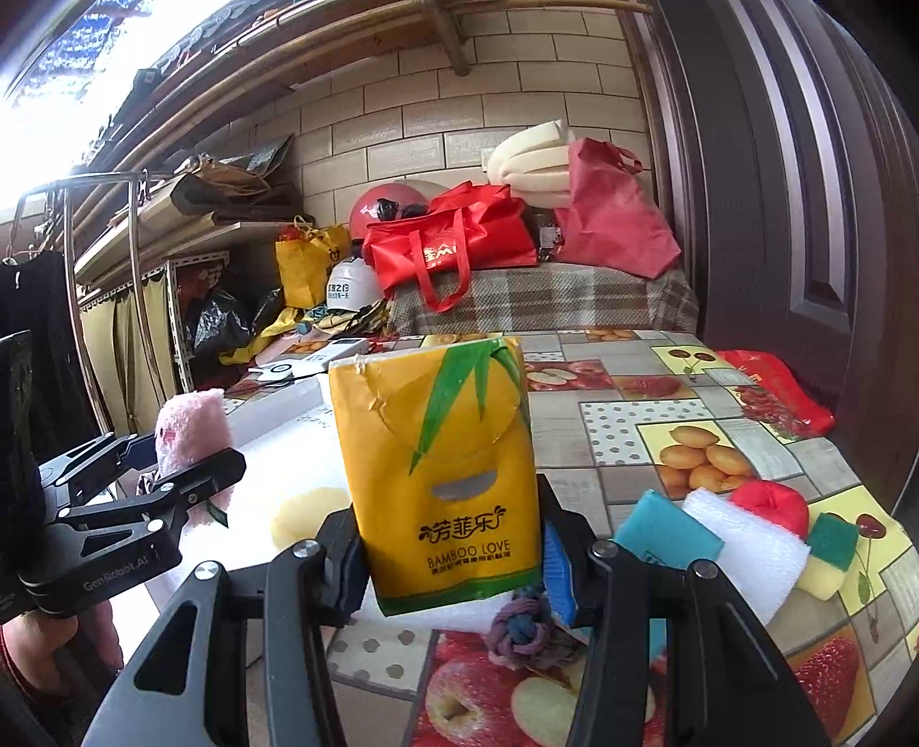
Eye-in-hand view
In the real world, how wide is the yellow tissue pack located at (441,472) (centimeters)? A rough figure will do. Somewhere near 5 centimeters.
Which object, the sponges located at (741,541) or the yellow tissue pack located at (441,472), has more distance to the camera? The sponges is further.
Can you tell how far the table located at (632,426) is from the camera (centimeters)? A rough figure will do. Roughly 34 centimeters.
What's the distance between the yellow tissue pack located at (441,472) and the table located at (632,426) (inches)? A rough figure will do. approx 12 inches
